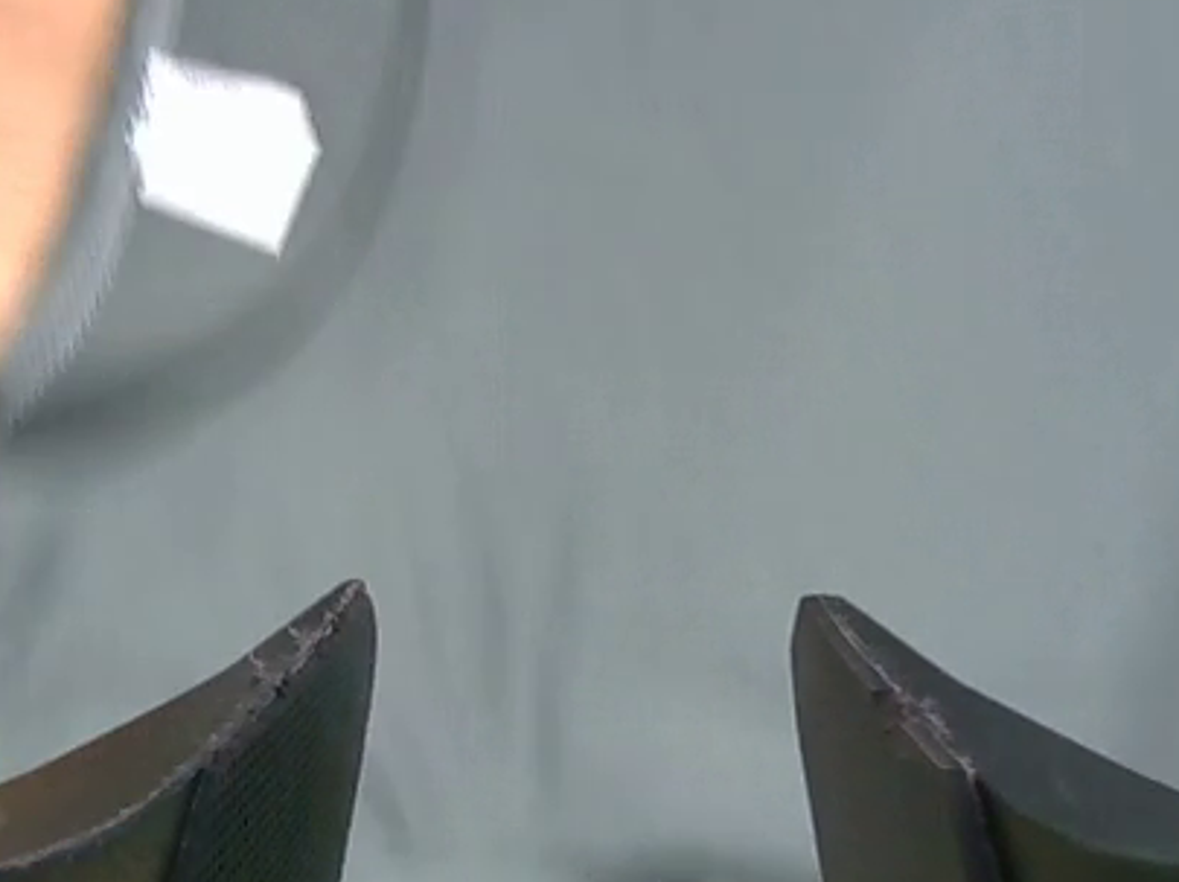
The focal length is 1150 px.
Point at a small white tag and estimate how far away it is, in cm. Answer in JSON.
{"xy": [222, 144], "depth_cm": 24.7}
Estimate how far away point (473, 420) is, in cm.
29.0
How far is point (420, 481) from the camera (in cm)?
28.9
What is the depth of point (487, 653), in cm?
31.5
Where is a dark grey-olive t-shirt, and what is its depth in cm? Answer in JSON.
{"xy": [953, 196], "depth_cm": 33.4}
